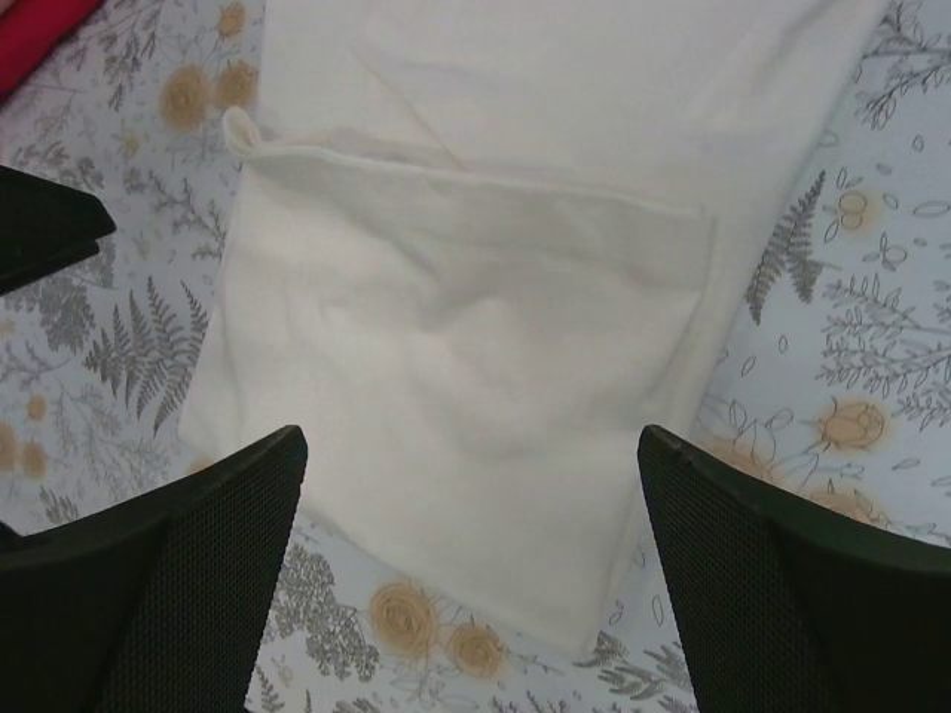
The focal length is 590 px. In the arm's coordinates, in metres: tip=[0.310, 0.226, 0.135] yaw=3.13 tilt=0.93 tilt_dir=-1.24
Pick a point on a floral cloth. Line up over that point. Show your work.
Floral cloth: pixel (826, 404)
Going straight down, the gripper lands at: (585, 402)
Offset right in the image ≈ 0.094 m
Offset up in the image ≈ 0.002 m
Image right, in the arm's axes = (cos(yaw), sin(yaw)) = (cos(3.13), sin(3.13)) = (-1.000, 0.012)
Image up, in the arm's axes = (-sin(yaw), cos(yaw)) = (-0.012, -1.000)
Move = offset right * image right + offset up * image up = 0.094 * (-1.000, 0.012) + 0.002 * (-0.012, -1.000) = (-0.094, -0.001) m
Goal = tip + move = (0.310, 0.226) + (-0.094, -0.001) = (0.216, 0.225) m
Length of the move = sqrt((-0.094)^2 + (-0.001)^2) = 0.094 m
Lined up before moving (within 0.02 m)? 0.094 >= 0.02, so no
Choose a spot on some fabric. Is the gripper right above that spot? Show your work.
Fabric: pixel (34, 25)
Going straight down, the gripper lands at: (585, 402)
Offset right in the image ≈ -0.353 m
Offset up in the image ≈ 0.230 m
Image right, in the arm's axes = (cos(yaw), sin(yaw)) = (cos(3.13), sin(3.13)) = (-1.000, 0.012)
Image up, in the arm's axes = (-sin(yaw), cos(yaw)) = (-0.012, -1.000)
Move = offset right * image right + offset up * image up = -0.353 * (-1.000, 0.012) + 0.230 * (-0.012, -1.000) = (0.350, -0.234) m
Goal = tip + move = (0.310, 0.226) + (0.350, -0.234) = (0.660, -0.008) m
Length of the move = sqrt(0.350^2 + (-0.234)^2) = 0.421 m
Lined up (within 0.02 m)? 0.421 >= 0.02, so no
